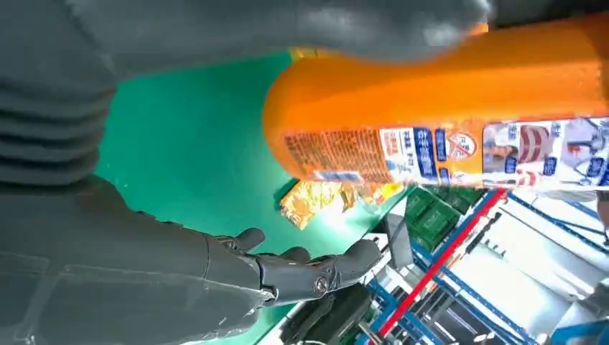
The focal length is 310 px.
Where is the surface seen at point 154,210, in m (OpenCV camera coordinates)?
(-0.162, 0.039, 0.334)

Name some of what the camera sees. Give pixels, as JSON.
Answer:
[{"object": "bottle", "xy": [445, 122]}]

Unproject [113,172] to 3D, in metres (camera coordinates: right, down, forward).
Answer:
(-0.177, -0.002, 0.284)

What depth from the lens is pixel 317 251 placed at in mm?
685

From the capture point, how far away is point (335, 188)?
55.6 cm

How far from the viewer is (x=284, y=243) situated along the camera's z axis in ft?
1.85

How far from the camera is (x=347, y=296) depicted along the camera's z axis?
0.95 m

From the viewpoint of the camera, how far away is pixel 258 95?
0.35 metres

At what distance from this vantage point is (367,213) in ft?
2.55

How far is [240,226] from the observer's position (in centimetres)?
44.8

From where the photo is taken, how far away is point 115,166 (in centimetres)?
28.3
